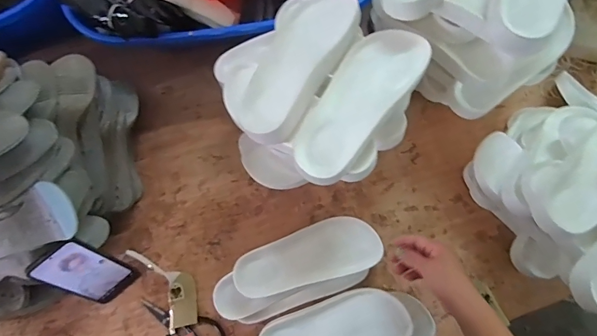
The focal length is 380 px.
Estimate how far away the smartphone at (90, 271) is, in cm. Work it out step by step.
Edges: (27, 272), (139, 275)
Actual size across the view ≈ 18.1 cm
Size in pixels = √((139 - 27)² + (275 - 272)²) = 112 px
Distance from the camera = focal length · actual size / size in pixels = 380 · 18.1 / 112 = 61.4 cm
